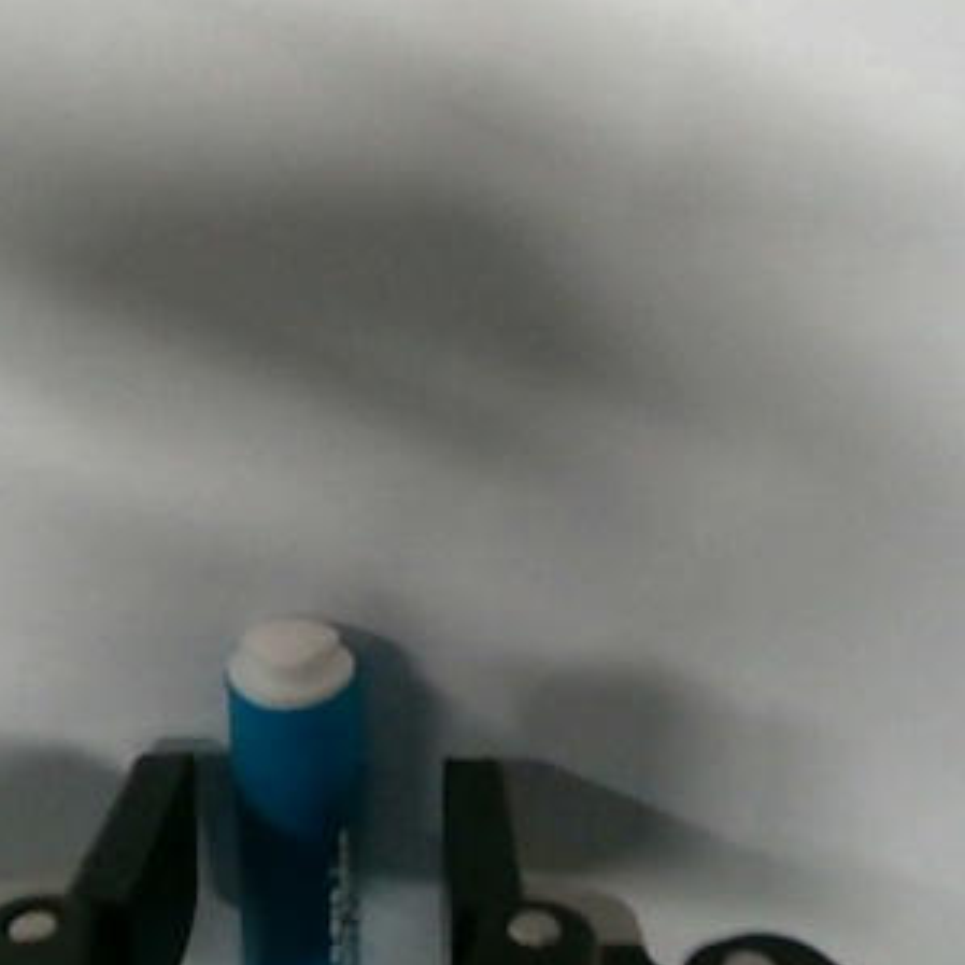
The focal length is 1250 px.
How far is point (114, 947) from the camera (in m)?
0.123
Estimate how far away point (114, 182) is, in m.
0.145
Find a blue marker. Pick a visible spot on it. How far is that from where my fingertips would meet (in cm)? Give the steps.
Where the fingertips would meet: pixel (325, 837), depth: about 16.4 cm
Blue marker: pixel (295, 701), depth: about 14.5 cm
Ahead = object depth - fingertip depth = 14.5 - 16.4 = -1.9 cm
Right of the fingertips: about -0.2 cm
Down from the fingertips: about -2.3 cm
Distance = sqrt(ahead^2 + right^2 + down^2) = sqrt((-1.9)^2 + (-0.2)^2 + (-2.3)^2) = 3.0 cm
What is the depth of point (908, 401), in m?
0.151
